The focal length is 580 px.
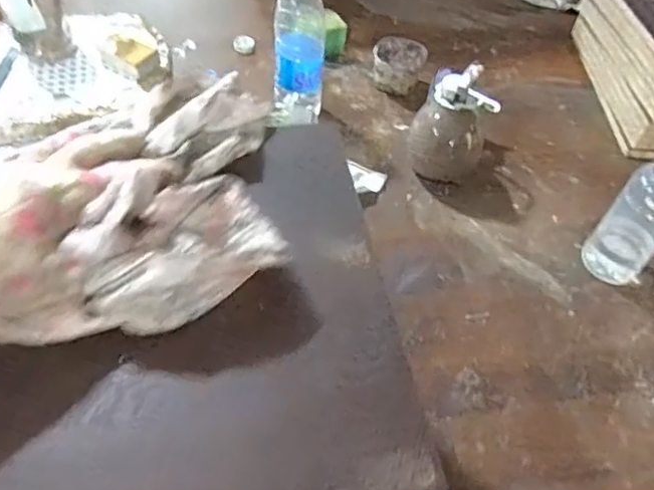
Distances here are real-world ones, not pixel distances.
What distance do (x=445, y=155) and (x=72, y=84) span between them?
0.44m

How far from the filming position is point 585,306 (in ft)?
2.13

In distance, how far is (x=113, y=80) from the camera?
0.67 meters

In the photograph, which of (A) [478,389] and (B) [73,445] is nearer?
(B) [73,445]

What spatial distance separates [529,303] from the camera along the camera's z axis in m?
0.65

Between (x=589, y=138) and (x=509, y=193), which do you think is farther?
(x=589, y=138)

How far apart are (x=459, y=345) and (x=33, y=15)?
1.929 feet

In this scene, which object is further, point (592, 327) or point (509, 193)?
point (509, 193)

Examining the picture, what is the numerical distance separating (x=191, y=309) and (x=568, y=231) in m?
0.55

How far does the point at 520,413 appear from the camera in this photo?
57.2cm

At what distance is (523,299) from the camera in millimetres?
649

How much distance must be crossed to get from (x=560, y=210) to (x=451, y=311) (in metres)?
0.22

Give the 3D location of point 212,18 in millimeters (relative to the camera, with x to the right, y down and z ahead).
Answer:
(-218, -431, 1093)

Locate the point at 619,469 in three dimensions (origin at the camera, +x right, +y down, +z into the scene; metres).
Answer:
(0.270, 0.207, 0.543)

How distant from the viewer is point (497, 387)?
58.7 cm

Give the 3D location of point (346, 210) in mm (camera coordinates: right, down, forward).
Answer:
(12, -22, 375)

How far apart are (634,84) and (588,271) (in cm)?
30.2

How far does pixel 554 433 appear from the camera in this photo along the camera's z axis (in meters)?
0.56

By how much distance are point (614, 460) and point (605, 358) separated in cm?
10.7

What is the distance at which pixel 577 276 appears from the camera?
27.07 inches

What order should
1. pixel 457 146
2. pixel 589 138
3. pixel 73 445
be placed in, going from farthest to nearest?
pixel 589 138 → pixel 457 146 → pixel 73 445

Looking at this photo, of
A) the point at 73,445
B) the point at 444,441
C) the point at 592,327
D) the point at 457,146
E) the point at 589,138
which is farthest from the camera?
the point at 589,138

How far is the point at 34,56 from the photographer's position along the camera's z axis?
677mm
